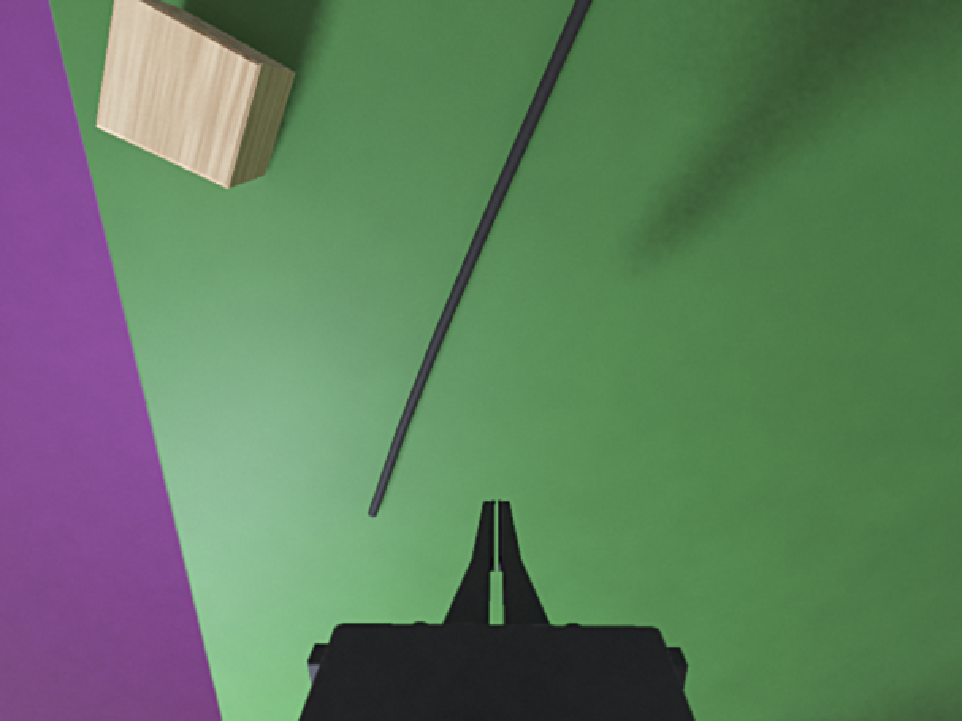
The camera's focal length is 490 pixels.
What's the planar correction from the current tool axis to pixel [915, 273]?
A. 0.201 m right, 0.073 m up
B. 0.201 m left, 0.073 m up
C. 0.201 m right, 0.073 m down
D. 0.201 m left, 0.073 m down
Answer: A
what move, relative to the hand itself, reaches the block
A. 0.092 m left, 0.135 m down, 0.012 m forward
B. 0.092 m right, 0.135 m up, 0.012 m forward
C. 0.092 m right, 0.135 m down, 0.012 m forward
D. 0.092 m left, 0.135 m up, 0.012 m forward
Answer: D
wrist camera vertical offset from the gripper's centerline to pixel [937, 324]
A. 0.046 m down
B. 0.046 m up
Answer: B
